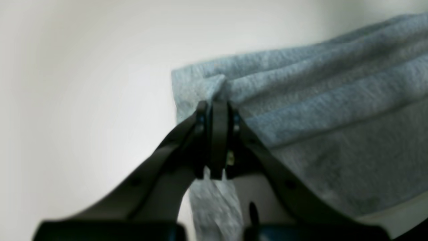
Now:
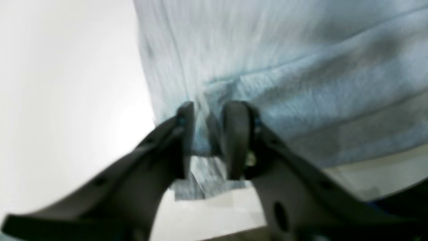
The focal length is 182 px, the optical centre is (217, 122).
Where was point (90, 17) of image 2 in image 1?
[140, 88]
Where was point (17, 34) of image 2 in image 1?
[76, 98]
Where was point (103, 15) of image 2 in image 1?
[152, 87]
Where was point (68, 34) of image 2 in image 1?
[121, 101]
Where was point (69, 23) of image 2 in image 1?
[122, 92]
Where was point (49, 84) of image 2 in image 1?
[99, 140]
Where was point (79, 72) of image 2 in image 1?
[127, 131]
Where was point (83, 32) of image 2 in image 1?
[134, 99]
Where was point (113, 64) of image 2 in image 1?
[157, 125]
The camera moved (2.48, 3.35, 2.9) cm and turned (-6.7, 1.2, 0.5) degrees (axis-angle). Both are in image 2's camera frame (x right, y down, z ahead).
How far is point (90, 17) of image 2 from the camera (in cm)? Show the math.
In image 1: (140, 88)
Lens distortion: small
With the camera's turn undone = (140, 88) rotated by (6.7, -1.2, -0.5) degrees = (133, 66)
Disparity in y = 66 − 17 = 49 px
Pixels from centre = 66 − 122 = -56 px
Depth = (focal length × move down − pixels from centre × move ahead) ÷ disparity = (182 × 3.35 − (-56) × 2.9) ÷ 49 = (609.7 − (-162.4)) ÷ 49 = 772.1 ÷ 49 = 15.8 cm
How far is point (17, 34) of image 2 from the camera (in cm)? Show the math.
In image 1: (76, 98)
Lens distortion: too large to triangulate
Estimated depth ≈ 16.5 cm
